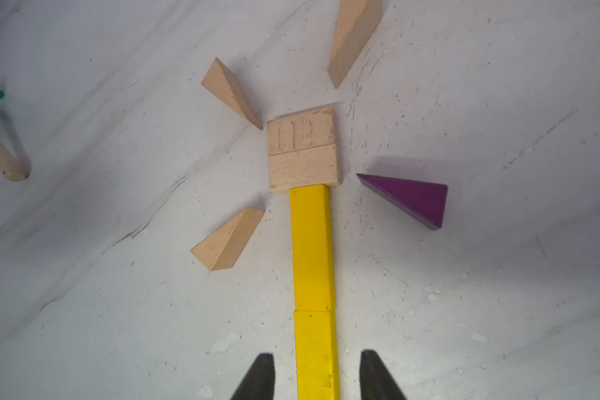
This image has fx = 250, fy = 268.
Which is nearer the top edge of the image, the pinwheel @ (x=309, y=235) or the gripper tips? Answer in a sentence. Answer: The pinwheel @ (x=309, y=235) is nearer the top of the image than the gripper tips.
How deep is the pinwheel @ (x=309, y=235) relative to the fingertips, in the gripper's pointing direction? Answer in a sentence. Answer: The forward offset of the pinwheel @ (x=309, y=235) from the gripper's fingertips along the gripper's axis is 0.119m.
